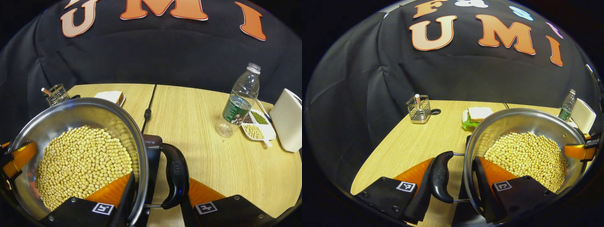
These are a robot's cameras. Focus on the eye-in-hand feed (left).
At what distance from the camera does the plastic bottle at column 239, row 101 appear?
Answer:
Its depth is about 21.9 centimetres.
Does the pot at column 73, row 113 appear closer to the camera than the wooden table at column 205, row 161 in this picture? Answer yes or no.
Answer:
Yes.
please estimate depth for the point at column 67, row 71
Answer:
Maybe 51.8 centimetres.
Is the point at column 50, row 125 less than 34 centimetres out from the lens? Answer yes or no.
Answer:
Yes.
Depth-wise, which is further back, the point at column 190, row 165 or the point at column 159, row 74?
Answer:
I'd go with the point at column 159, row 74.
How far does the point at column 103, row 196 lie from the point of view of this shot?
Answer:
The camera is 7.5 centimetres from the point at column 103, row 196.
